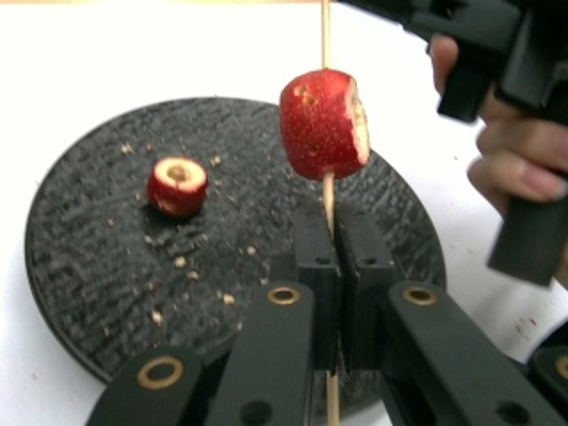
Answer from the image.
From the viewpoint of this photo, the round black plate @ (100,258) is 17.0 centimetres away.
The estimated distance from the red cored fruit @ (323,125) to the round black plate @ (100,258) is 13.0 centimetres.
For the red cored fruit @ (323,125), the width is 2.1 centimetres.
Seen from the camera, the red cored fruit @ (323,125) lies at a depth of 8.6 centimetres.
